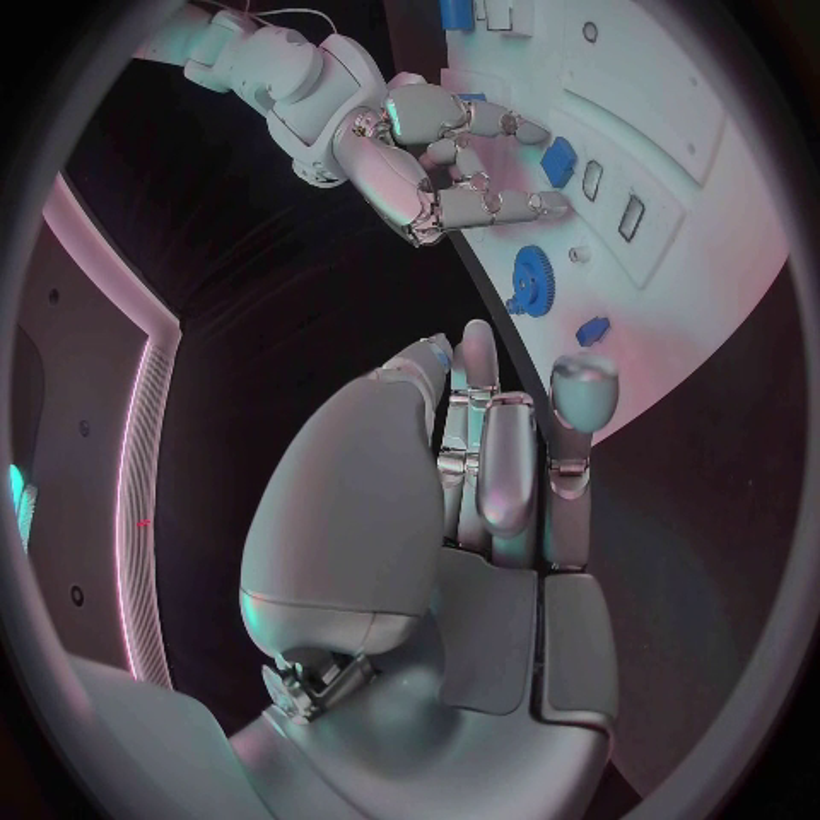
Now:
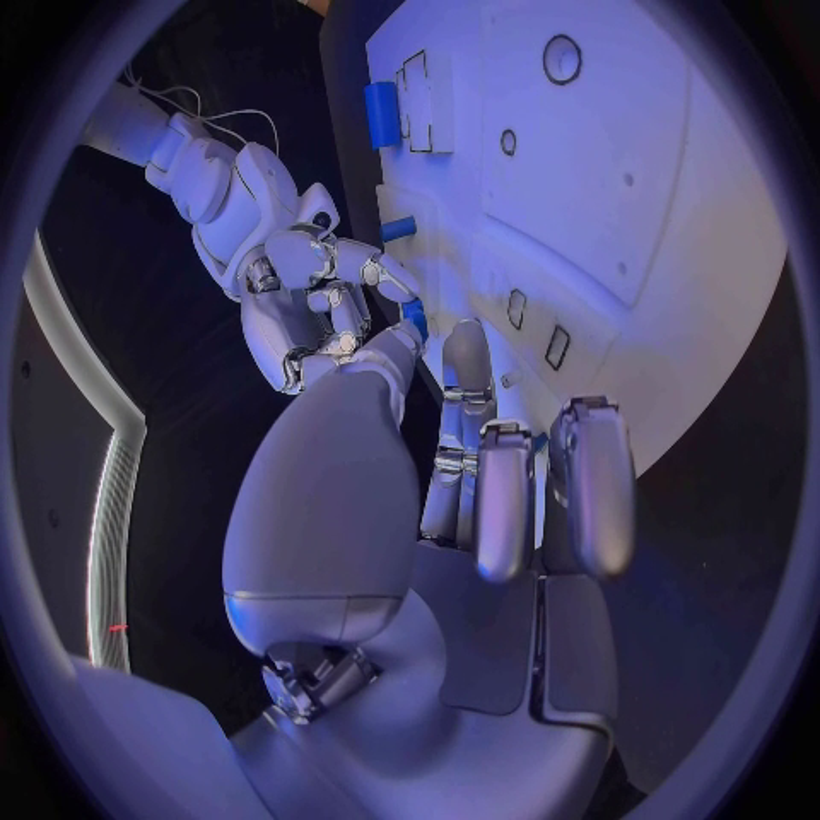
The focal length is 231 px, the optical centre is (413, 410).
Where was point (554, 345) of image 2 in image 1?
[628, 216]
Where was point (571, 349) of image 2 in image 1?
[644, 220]
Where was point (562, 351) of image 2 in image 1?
[636, 222]
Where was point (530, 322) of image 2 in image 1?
[605, 193]
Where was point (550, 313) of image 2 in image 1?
[626, 184]
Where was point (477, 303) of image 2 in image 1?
[549, 177]
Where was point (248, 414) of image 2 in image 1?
[287, 308]
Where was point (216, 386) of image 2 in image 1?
[254, 284]
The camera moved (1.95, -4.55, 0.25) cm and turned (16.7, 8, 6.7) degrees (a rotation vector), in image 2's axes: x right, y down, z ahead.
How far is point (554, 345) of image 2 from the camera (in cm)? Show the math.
In image 1: (628, 216)
Lens distortion: too large to triangulate
Depth: about 12.1 cm
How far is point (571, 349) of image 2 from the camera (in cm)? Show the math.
In image 1: (644, 220)
Lens distortion: too large to triangulate
Depth: about 11.0 cm
